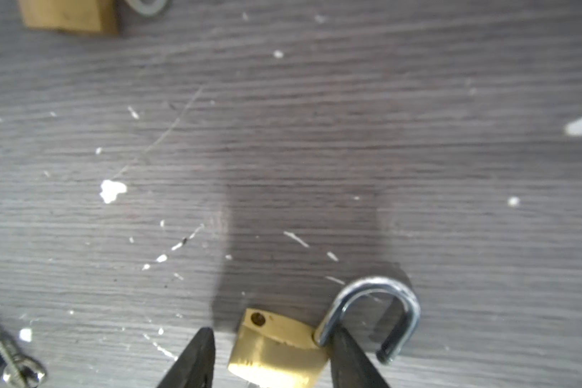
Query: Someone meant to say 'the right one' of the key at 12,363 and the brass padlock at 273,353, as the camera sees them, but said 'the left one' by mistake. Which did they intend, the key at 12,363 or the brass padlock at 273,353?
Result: The brass padlock.
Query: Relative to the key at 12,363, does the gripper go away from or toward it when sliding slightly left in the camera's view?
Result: Toward.
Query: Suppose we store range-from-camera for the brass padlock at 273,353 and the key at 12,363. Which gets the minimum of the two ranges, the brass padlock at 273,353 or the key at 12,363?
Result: The brass padlock.
